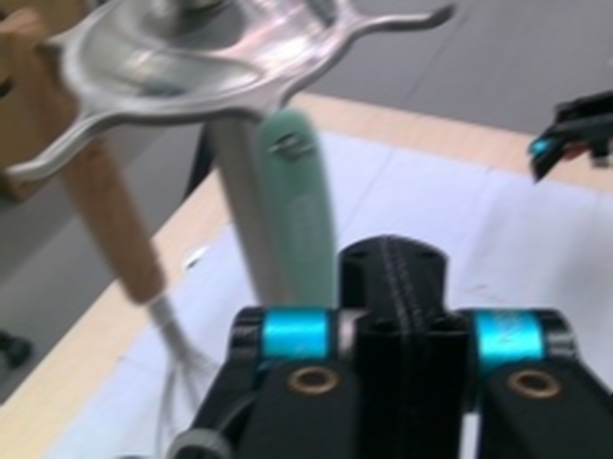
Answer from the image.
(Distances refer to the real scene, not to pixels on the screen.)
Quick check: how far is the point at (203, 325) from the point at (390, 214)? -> About 24.1 centimetres apart.
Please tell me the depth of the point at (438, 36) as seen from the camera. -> I'd estimate 217.4 centimetres.
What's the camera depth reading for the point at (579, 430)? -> The camera is 6.0 centimetres from the point at (579, 430).
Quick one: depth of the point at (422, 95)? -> 191.9 centimetres from the camera.
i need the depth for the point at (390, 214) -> Roughly 66.4 centimetres from the viewpoint.
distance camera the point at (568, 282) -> Roughly 56.9 centimetres from the viewpoint.
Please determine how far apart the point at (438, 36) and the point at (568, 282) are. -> The distance is about 179.3 centimetres.
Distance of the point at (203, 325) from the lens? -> 58.2 centimetres or so.
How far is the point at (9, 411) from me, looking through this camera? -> Roughly 55.7 centimetres from the viewpoint.
